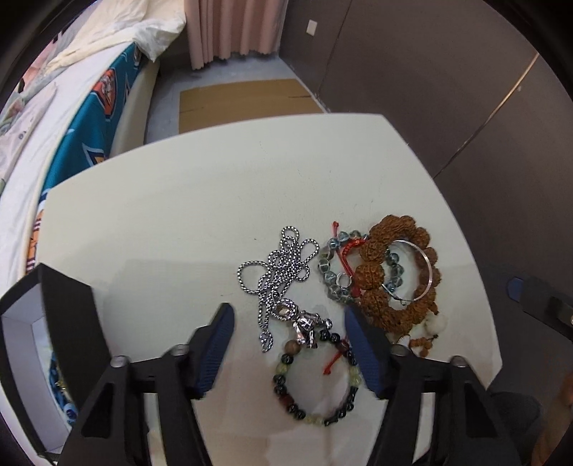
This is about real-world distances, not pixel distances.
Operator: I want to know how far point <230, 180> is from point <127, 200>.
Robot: 9.2 centimetres
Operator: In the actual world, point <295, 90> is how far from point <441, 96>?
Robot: 83.0 centimetres
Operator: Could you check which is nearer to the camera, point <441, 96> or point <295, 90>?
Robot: Point <441, 96>
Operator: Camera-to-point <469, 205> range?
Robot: 42.9 centimetres
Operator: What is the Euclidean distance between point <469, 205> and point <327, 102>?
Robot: 81.0 centimetres
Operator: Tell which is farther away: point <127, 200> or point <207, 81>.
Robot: Point <207, 81>
